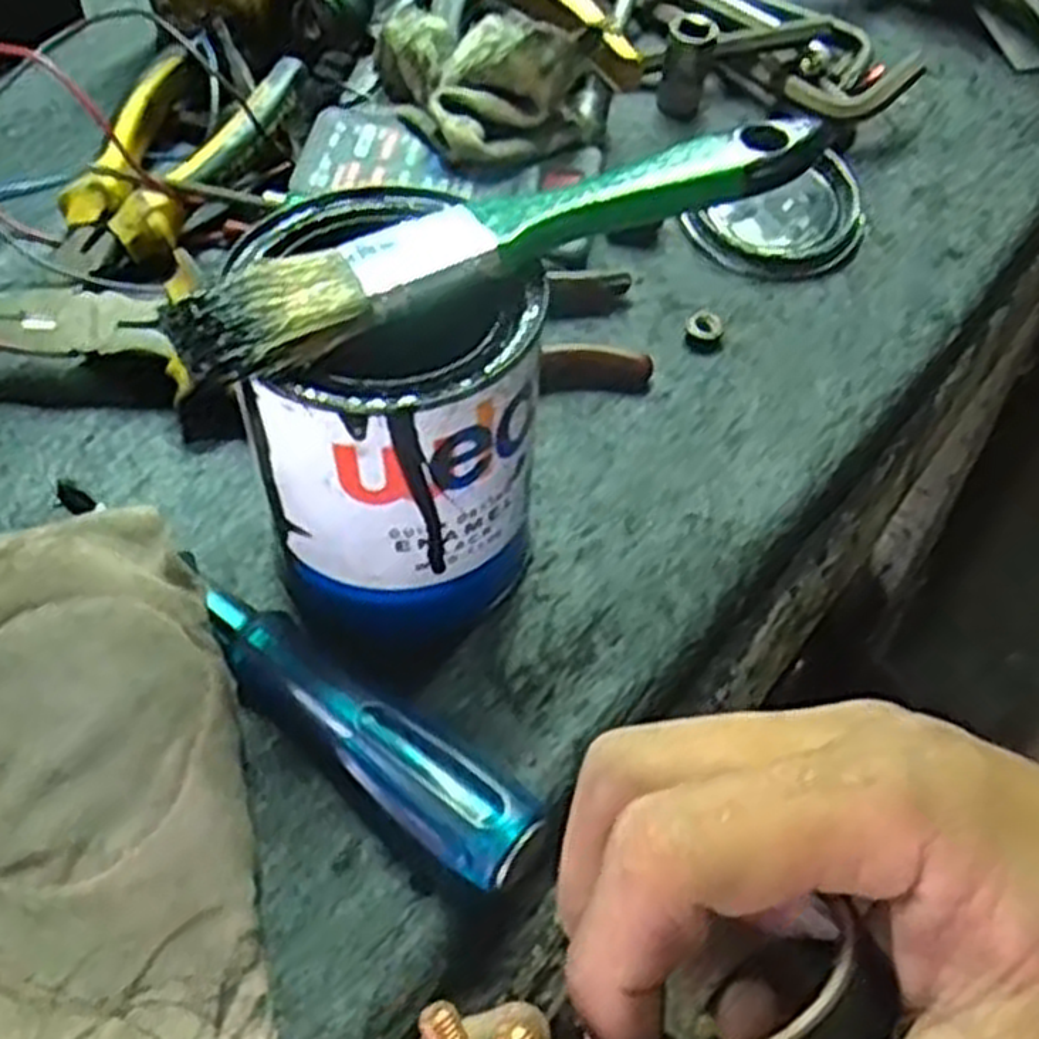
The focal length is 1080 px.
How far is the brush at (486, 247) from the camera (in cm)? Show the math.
Opposite edges: (164, 336), (820, 154)
Actual span across the line of sight ≈ 17.3 cm
Span in the image = √((820 − 164)² + (336 − 154)²) = 681 px
Depth = focal length × actual span / span in the image = 1080 × 17.3 / 681 = 27.4 cm
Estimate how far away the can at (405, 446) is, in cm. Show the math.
Opposite edges: (385, 187), (385, 647)
Actual span across the line of sight ≈ 13.3 cm
Span in the image = 647 − 187 = 460 px
Depth = focal length × actual span / span in the image = 1080 × 13.3 / 460 = 31.2 cm
